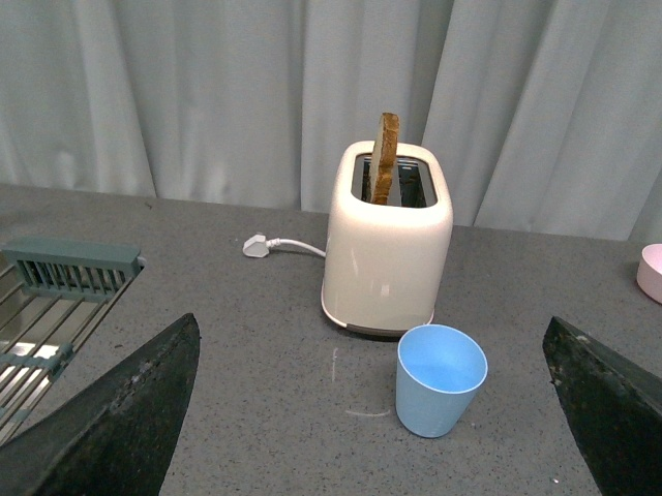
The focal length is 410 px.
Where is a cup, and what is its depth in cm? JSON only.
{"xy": [442, 364], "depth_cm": 40.9}
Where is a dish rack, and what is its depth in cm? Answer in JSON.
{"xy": [60, 284], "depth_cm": 61.9}
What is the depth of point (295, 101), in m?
0.66
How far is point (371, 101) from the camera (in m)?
0.62
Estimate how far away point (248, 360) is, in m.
0.45
